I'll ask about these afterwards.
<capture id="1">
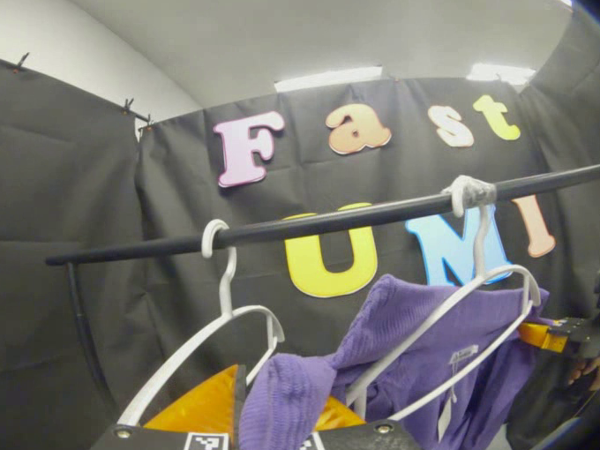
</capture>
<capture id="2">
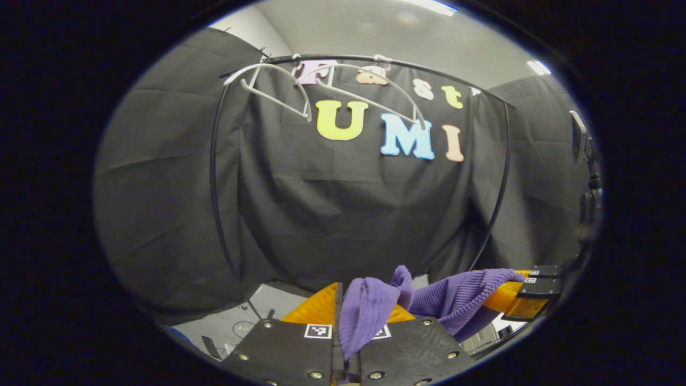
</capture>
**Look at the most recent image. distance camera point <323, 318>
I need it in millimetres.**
78 millimetres

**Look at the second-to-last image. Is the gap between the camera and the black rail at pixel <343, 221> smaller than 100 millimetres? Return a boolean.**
false

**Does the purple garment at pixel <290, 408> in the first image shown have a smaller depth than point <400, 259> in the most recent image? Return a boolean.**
true

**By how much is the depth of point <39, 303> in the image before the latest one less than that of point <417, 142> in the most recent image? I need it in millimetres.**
418 millimetres

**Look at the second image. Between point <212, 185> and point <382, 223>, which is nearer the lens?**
point <212, 185>

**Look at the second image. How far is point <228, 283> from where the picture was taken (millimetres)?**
832 millimetres

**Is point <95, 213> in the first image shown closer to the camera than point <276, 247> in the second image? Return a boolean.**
true

